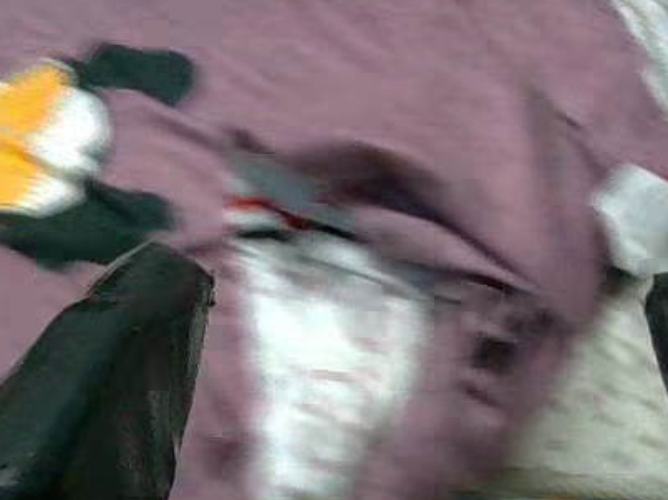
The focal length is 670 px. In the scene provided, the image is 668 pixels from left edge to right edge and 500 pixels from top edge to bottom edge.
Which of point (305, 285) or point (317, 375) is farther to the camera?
point (305, 285)

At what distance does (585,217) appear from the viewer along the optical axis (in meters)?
0.333

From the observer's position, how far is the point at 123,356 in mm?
70

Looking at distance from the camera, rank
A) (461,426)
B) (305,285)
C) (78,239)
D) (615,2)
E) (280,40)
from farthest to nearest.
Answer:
(615,2) > (280,40) > (78,239) > (305,285) > (461,426)

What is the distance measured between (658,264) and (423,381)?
0.674 feet

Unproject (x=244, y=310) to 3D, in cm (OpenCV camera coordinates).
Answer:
(-3.9, 2.7, 29.8)

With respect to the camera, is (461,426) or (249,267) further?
(249,267)

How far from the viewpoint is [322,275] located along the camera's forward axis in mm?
292

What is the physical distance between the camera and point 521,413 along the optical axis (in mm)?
246

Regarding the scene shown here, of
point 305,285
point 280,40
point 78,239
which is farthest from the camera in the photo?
point 280,40

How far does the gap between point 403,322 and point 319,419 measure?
0.052 meters

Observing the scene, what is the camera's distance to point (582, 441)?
302 mm

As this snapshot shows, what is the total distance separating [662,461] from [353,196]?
0.604 feet

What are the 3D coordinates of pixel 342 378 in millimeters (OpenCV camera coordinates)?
(3, 49, 254)

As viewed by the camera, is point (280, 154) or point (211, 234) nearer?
point (280, 154)

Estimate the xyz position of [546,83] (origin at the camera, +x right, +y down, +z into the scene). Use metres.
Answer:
(0.154, -0.121, 0.480)

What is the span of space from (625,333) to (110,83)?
14.75 inches

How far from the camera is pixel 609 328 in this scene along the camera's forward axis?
34.9cm

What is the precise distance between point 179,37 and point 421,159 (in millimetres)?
354

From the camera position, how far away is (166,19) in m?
0.564

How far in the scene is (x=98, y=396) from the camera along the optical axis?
65mm

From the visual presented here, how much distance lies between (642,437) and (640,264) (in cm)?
10.5

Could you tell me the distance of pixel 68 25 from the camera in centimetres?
55.5
